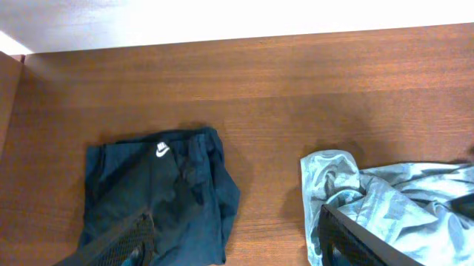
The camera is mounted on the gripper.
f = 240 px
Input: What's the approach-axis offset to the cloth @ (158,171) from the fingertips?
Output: 10.7 inches
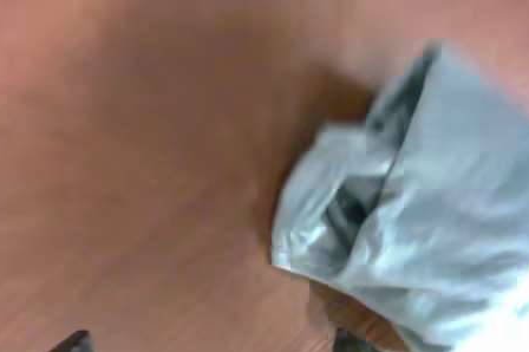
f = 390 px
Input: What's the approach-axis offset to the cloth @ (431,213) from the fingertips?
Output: 4.7 inches
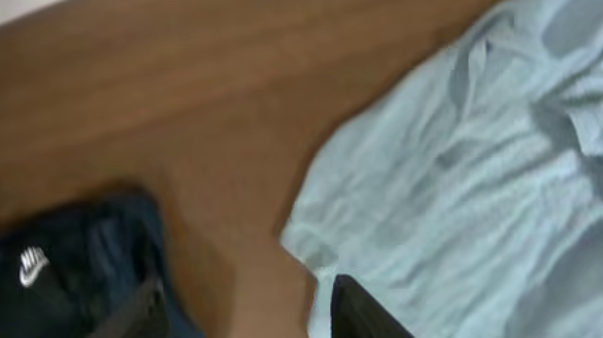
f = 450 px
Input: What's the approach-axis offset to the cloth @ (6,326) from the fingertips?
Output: 7.7 inches
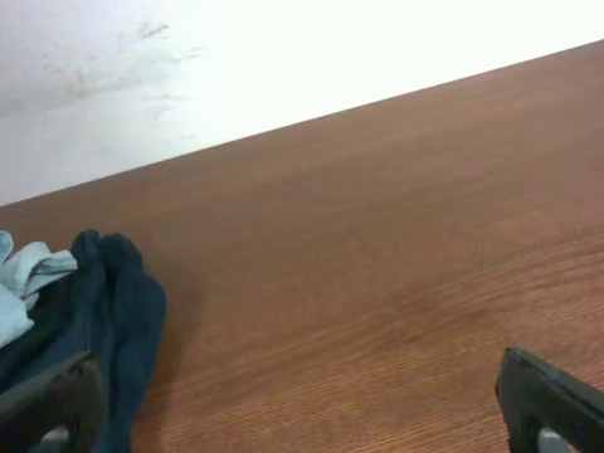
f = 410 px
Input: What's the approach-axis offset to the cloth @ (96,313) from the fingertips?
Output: 6.5 inches
